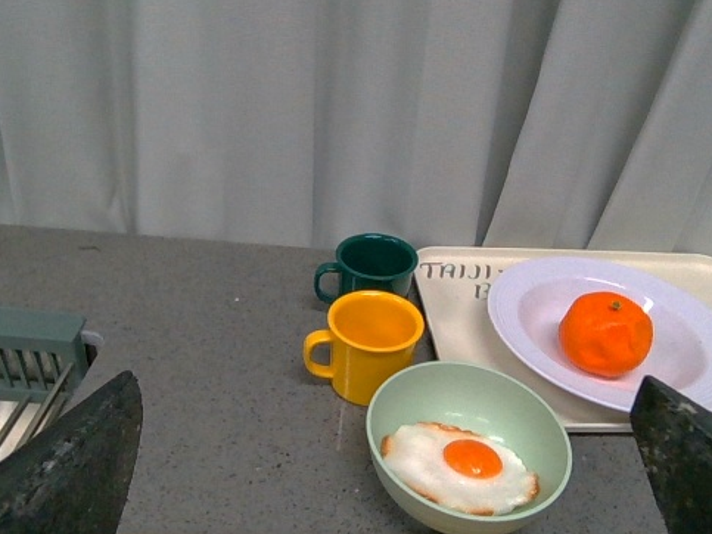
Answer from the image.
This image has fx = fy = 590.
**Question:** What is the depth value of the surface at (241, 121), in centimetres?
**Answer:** approx. 61.0 cm

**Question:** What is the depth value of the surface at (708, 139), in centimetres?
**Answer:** approx. 61.5 cm

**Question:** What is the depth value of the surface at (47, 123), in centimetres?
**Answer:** approx. 61.2 cm

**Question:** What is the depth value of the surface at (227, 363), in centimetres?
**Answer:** approx. 51.4 cm

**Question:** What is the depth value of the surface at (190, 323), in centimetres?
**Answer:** approx. 55.8 cm

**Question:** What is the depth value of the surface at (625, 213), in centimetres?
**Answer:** approx. 66.8 cm

